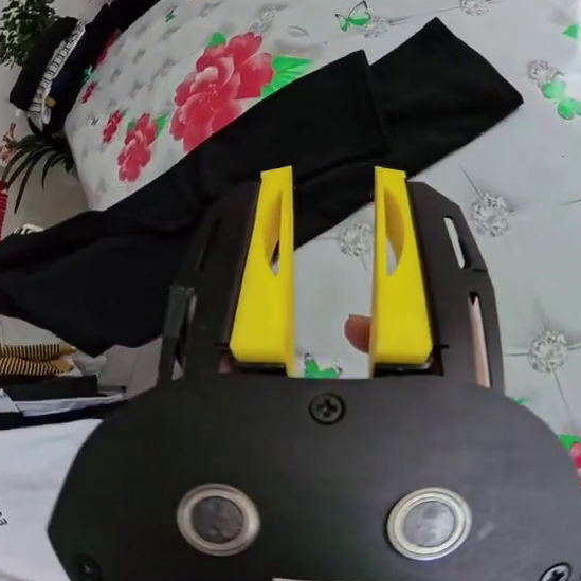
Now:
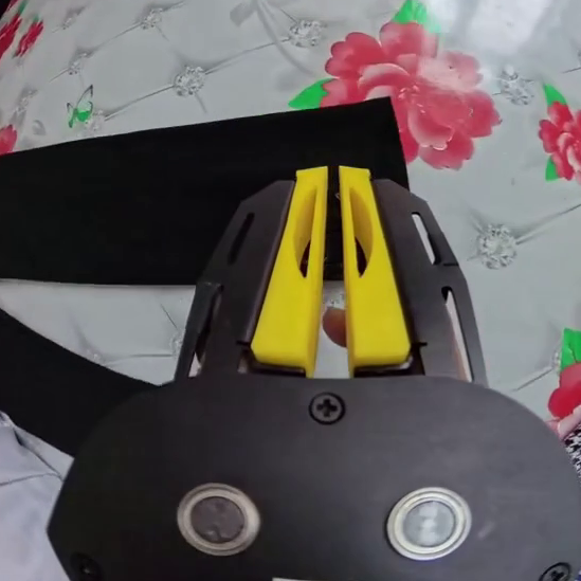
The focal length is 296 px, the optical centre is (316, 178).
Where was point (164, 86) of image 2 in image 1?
[452, 6]
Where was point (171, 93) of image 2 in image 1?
[462, 12]
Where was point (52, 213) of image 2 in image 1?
[328, 94]
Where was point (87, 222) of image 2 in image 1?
[378, 101]
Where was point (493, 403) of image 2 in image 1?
on the gripper
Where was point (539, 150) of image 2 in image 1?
out of view
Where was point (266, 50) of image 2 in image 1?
out of view
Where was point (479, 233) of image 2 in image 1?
out of view
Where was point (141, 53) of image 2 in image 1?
out of view
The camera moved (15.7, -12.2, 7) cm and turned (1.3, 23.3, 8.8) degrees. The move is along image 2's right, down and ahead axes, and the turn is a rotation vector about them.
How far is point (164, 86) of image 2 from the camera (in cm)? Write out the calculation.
Same point in image 1: (452, 6)
Lens distortion: too large to triangulate
Depth by eye ≈ 28.1 cm
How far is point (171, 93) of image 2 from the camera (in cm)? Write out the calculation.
Same point in image 1: (462, 12)
Lens distortion: too large to triangulate
Depth by eye ≈ 27.7 cm
